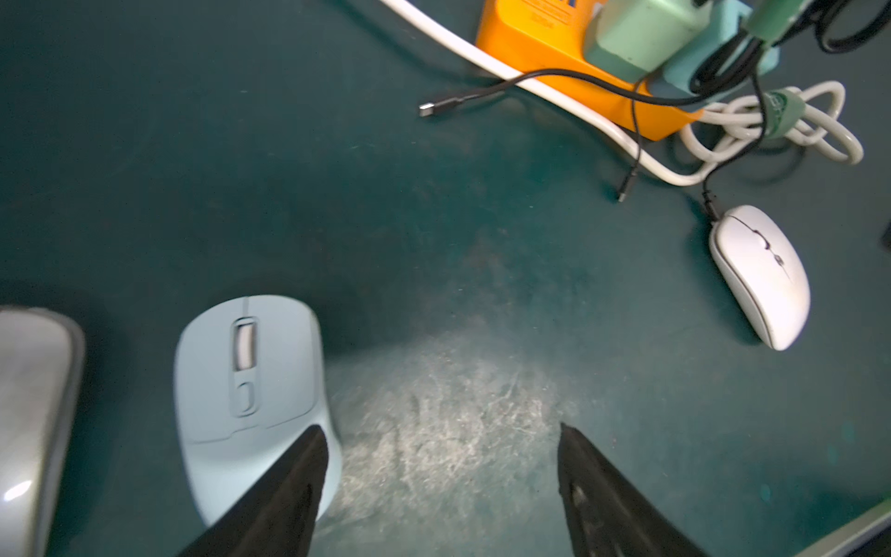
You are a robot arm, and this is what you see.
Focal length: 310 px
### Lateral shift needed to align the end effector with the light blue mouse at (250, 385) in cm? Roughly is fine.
left by 8

